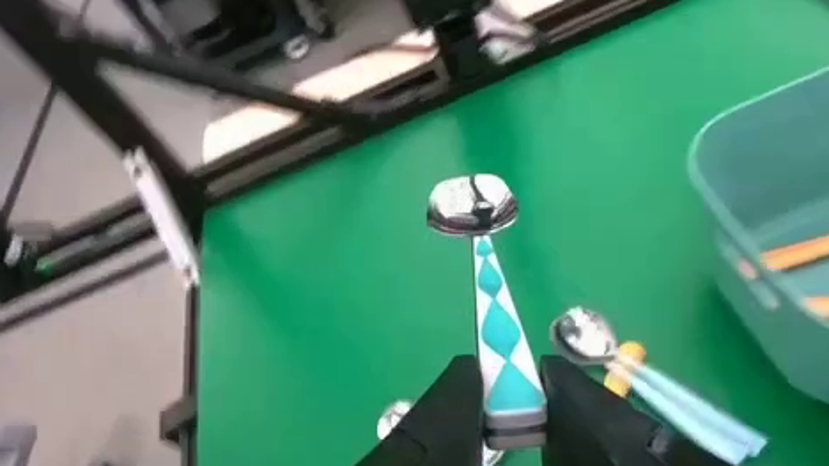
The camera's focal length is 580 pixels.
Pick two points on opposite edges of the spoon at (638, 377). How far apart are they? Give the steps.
True span ≈ 14.8 cm
Opposite edges: (559, 318), (745, 456)
Span in pixels = √((745 − 559)² + (456 − 318)²) = 232 px
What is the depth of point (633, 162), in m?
0.521
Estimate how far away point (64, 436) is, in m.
1.714
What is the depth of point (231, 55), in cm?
252.6
